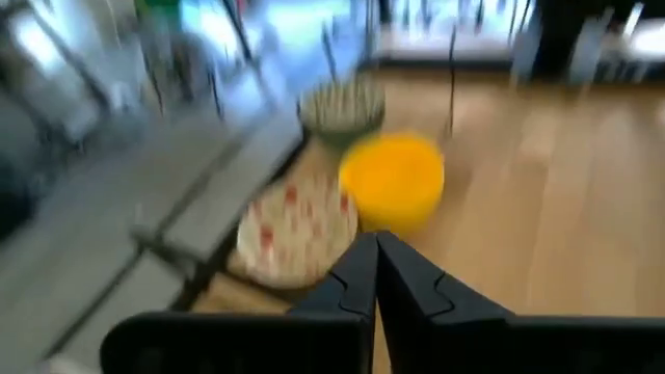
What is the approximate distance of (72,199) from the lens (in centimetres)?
212.3

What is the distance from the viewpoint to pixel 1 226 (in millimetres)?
2018

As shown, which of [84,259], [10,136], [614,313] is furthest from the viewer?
[10,136]

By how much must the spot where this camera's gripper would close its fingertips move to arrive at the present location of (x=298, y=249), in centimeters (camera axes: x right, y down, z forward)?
(-4.9, 4.4, 24.6)

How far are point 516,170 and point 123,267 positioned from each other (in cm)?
177.9

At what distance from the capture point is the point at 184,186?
1.978 meters

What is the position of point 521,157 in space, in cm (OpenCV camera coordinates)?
(28.6, -5.1, 51.6)

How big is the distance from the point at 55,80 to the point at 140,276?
187.8 centimetres

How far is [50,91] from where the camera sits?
2.419 meters

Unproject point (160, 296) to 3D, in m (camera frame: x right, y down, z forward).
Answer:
(-0.762, 0.463, 1.453)

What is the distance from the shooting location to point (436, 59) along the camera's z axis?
747mm

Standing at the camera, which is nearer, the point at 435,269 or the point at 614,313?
the point at 435,269

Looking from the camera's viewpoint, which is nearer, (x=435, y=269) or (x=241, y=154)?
(x=435, y=269)

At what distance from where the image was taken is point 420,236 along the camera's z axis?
45.6 centimetres

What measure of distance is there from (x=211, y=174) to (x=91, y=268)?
2.509 ft

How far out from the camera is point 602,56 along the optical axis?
23.84 inches

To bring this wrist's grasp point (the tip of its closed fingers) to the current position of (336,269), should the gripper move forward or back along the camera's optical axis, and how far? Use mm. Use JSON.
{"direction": "back", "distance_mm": 32}

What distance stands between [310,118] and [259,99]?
2.137 meters

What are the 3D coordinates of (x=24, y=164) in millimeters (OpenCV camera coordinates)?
(-2161, -177, 2310)

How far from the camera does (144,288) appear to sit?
1509mm

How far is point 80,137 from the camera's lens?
2.575 metres

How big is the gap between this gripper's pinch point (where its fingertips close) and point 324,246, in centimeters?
24.7

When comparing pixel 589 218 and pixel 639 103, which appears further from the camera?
pixel 639 103

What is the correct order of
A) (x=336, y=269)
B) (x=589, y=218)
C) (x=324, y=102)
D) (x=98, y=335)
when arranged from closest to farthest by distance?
1. (x=336, y=269)
2. (x=589, y=218)
3. (x=324, y=102)
4. (x=98, y=335)

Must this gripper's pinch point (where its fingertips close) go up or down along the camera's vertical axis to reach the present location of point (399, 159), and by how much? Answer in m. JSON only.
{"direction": "up", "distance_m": 0.058}

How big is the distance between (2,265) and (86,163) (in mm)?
817

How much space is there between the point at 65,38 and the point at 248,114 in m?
1.467
